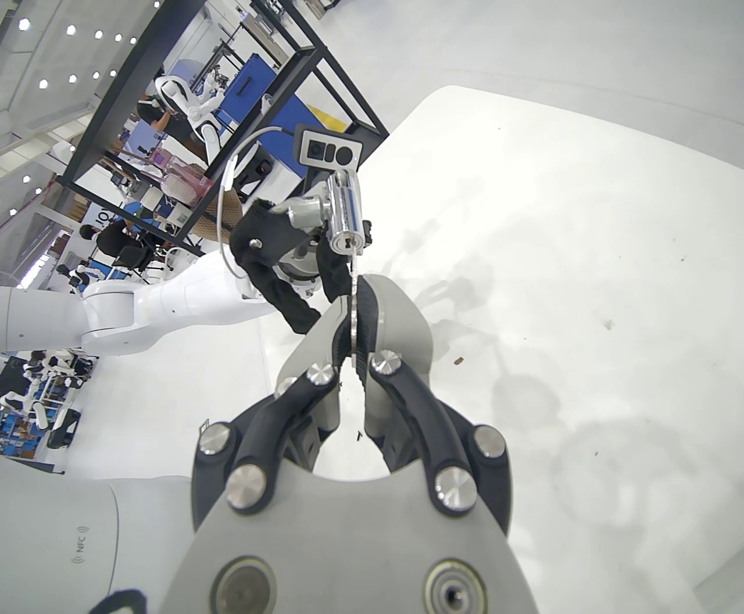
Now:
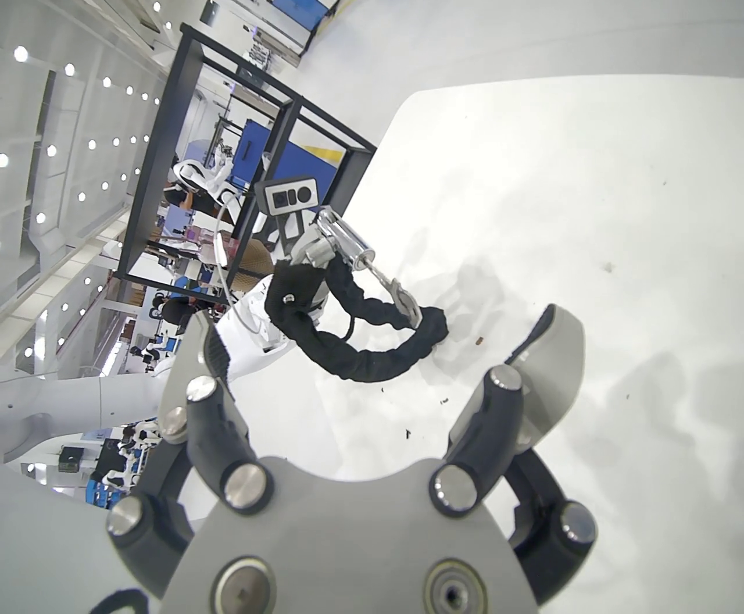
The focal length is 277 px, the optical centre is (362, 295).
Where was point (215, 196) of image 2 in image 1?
[194, 126]
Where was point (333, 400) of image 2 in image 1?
hidden
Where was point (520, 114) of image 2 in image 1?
[556, 145]
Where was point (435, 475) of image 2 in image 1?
on the gripper
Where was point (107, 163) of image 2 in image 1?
[82, 55]
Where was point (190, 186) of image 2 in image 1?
[169, 106]
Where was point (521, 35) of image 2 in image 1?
[551, 68]
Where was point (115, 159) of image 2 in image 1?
[93, 53]
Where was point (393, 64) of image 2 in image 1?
[420, 52]
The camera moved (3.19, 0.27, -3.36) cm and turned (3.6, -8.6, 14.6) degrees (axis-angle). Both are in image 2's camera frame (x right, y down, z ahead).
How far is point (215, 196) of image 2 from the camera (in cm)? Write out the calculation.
Match in image 1: (194, 126)
Lens distortion: small
Corrected for the turn = (194, 126) rotated by (-3.6, 8.6, -14.6) degrees = (220, 198)
Parallax in x = 220 - 215 = 5 px, too small to triangulate
Depth ≈ 293.4 cm
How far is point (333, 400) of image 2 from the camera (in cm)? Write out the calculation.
Match in image 1: hidden, so can't triangulate
Depth ≈ 50.0 cm
